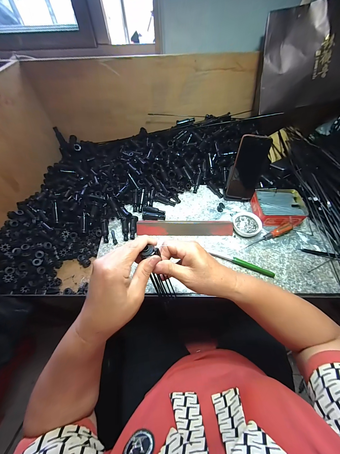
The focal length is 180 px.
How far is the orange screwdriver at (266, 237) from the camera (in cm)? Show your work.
Opposite edges: (245, 248), (292, 224)
True size across the line of sight ~ 13.7 cm
Size in the image = sqrt((292 - 245)**2 + (248 - 224)**2) = 53 px
Depth = focal length * true size / size in the image = 180 * 13.7 / 53 = 46.5 cm
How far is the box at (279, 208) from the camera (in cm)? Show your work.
Opposite edges: (251, 208), (306, 207)
True size across the line of sight ~ 15.5 cm
Size in the image = sqrt((306 - 251)**2 + (208 - 207)**2) = 55 px
Depth = focal length * true size / size in the image = 180 * 15.5 / 55 = 50.7 cm
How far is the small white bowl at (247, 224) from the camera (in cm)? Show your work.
Opposite edges: (233, 224), (262, 224)
True size across the line of sight ~ 8.0 cm
Size in the image = 262 - 233 = 29 px
Depth = focal length * true size / size in the image = 180 * 8.0 / 29 = 49.7 cm
